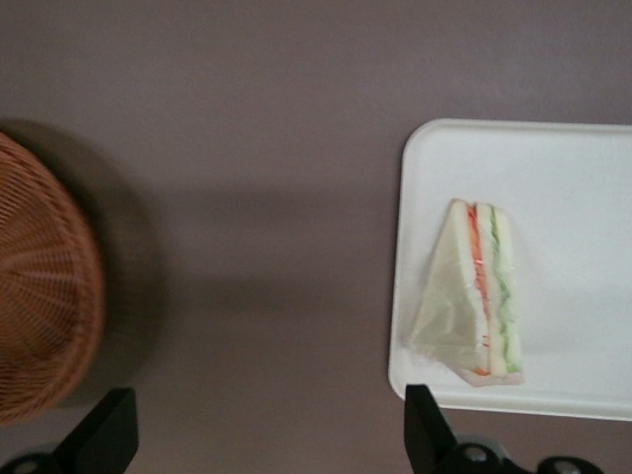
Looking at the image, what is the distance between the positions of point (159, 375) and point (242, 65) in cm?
31.4

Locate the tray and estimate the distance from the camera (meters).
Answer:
(614, 209), 0.381 meters

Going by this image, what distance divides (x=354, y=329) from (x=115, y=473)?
0.320 meters

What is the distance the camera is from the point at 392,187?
1.324 feet

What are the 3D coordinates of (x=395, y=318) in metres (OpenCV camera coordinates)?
(0.075, 0.076, 0.425)

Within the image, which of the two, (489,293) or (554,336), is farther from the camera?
(554,336)

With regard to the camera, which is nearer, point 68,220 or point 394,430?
point 68,220

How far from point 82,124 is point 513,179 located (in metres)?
0.388

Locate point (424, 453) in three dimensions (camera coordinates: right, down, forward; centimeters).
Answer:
(2.9, 5.7, 11.9)

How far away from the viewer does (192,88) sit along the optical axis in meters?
0.406

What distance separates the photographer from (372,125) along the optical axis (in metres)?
0.394

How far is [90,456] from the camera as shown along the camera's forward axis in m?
0.117

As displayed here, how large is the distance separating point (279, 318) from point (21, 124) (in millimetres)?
300

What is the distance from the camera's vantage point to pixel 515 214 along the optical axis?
15.48 inches

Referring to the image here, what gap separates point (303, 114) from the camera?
15.72 inches

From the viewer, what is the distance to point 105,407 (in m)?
0.131

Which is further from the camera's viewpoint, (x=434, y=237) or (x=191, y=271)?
(x=191, y=271)

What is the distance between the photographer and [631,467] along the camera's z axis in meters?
0.429
